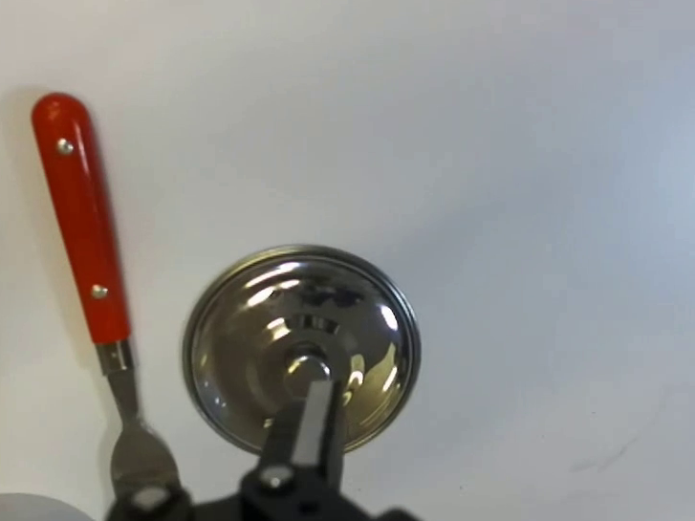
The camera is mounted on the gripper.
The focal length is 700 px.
**Please tell me how long the red handle at x=69, y=152 is. In cm, please. Roughly is fine.**
9

